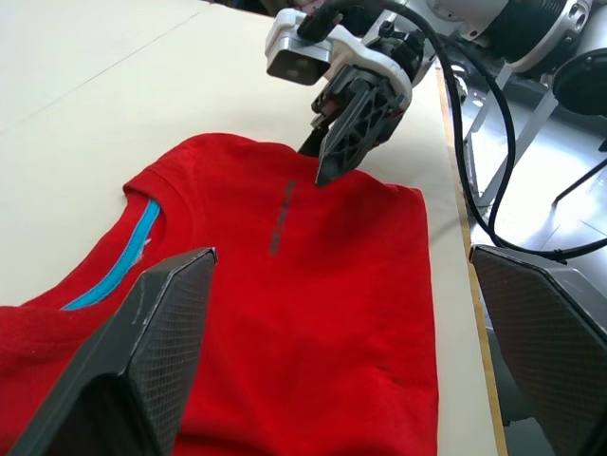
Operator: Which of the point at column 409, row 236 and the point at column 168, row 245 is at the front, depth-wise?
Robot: point at column 168, row 245
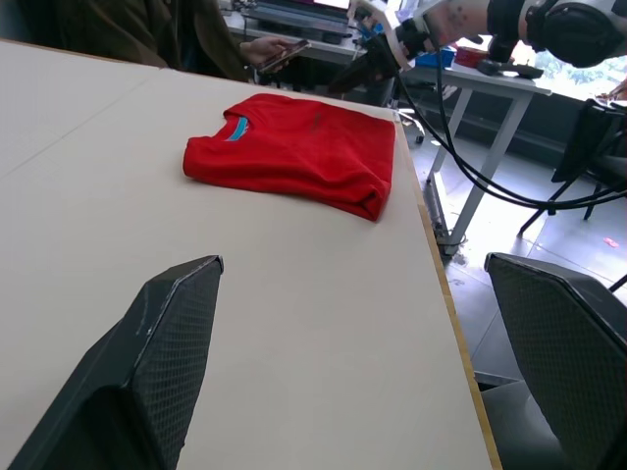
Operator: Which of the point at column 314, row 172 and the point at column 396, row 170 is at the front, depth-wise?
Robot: point at column 314, row 172
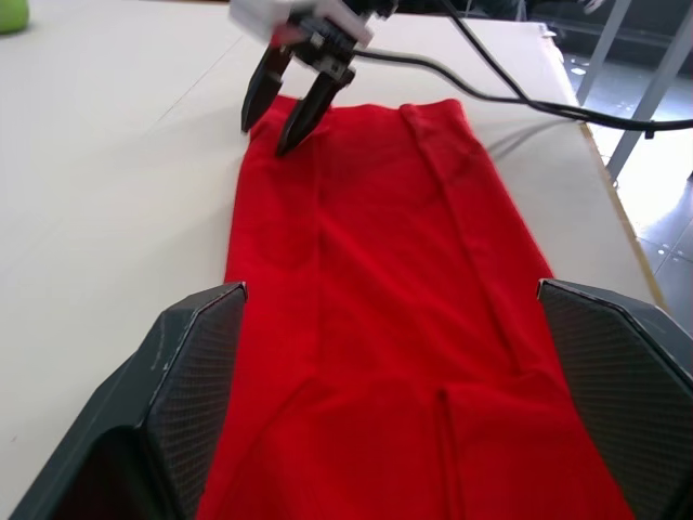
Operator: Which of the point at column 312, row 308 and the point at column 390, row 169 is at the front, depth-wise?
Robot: point at column 312, row 308
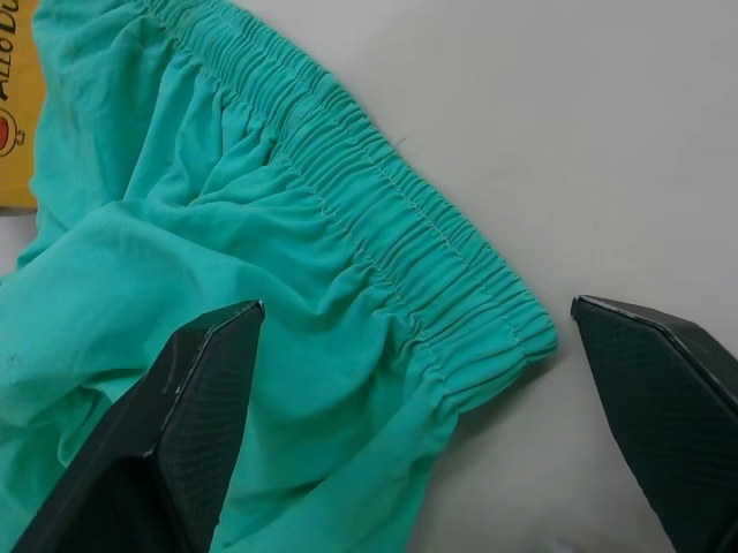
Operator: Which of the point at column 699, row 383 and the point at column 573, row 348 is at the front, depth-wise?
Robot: point at column 699, row 383
